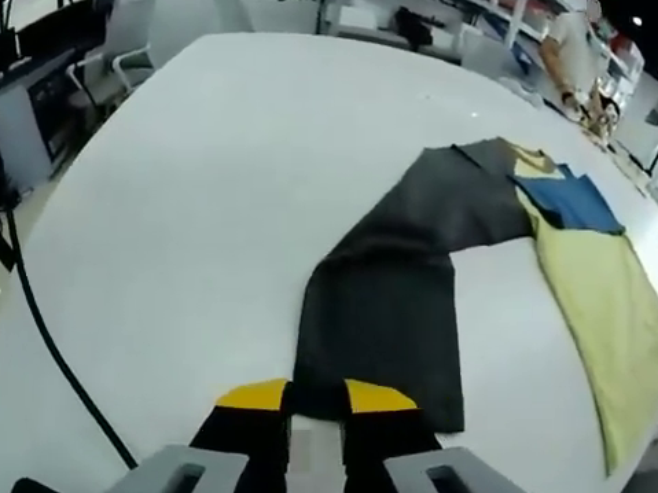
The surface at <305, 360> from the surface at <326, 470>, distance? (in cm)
Approximately 5.4 centimeters.

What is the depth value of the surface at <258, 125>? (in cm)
Approximately 27.5 centimeters.

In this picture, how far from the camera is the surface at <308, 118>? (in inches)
Approximately 11.8 inches.

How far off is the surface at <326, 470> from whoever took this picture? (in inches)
Approximately 3.9 inches.

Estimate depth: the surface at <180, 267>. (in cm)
Approximately 15.4 centimeters.

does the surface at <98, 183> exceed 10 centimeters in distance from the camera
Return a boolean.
True

